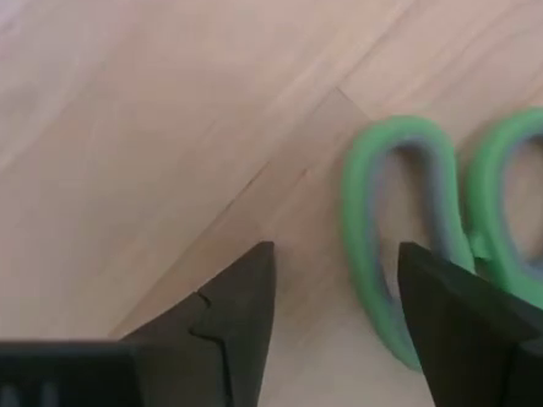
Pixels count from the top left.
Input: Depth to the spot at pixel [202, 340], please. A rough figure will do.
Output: The range from the camera to the spot at pixel [202, 340] is 6 centimeters.
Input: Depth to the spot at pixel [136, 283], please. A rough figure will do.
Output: The range from the camera to the spot at pixel [136, 283] is 11 centimeters.
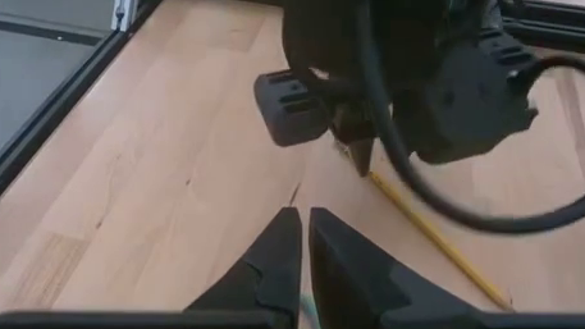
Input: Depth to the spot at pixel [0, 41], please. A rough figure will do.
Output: The range from the camera to the spot at pixel [0, 41] is 190 centimeters.
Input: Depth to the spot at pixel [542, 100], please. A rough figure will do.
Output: The range from the camera to the spot at pixel [542, 100] is 44 centimeters.
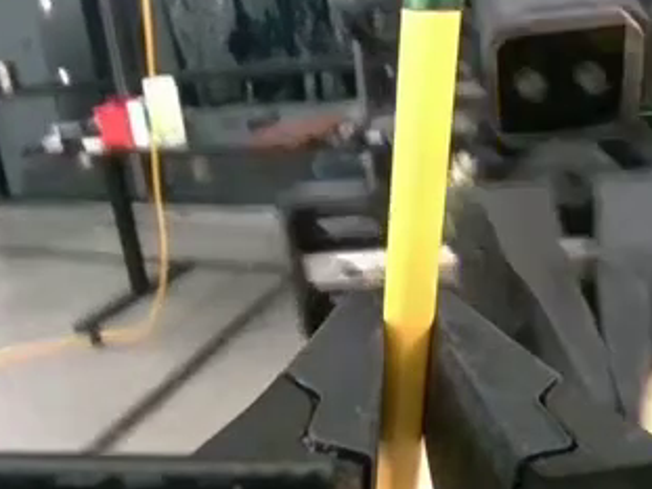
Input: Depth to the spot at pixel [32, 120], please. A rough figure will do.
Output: The range from the camera to the spot at pixel [32, 120] is 434 centimeters.
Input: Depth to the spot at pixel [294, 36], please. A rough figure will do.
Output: The range from the camera to the spot at pixel [294, 36] is 367 centimeters.
